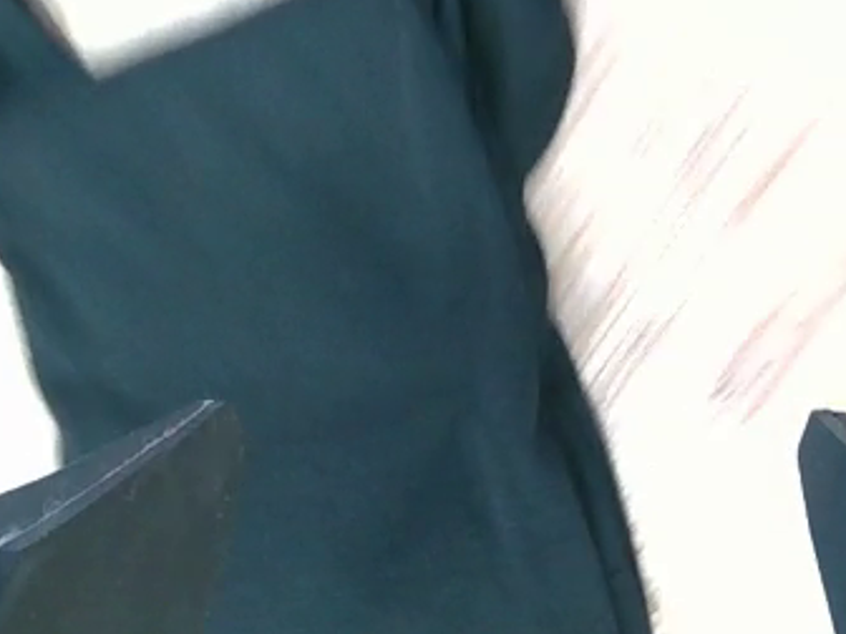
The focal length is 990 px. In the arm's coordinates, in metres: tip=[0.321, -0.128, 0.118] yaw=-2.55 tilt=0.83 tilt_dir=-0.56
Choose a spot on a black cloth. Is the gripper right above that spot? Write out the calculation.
Black cloth: pixel (265, 217)
Spot straight below the gripper: (691, 339)
Gap right in the image ≈ -0.103 m
Gap up in the image ≈ 0.029 m
Image right, in the arm's axes = (cos(yaw), sin(yaw)) = (cos(-2.55), sin(-2.55)) = (-0.830, -0.558)
Image up, in the arm's axes = (-sin(yaw), cos(yaw)) = (0.558, -0.830)
Move = gap right × image right + gap up × image up = -0.103 × (-0.830, -0.558) + 0.029 × (0.558, -0.830) = (0.102, 0.033) m
Target = tip + move = (0.321, -0.128) + (0.102, 0.033) = (0.423, -0.095) m
Distance to move = √(0.102² + 0.033²) = 0.107 m
Lined up (within 0.02 m)? 0.107 ≥ 0.02, so no
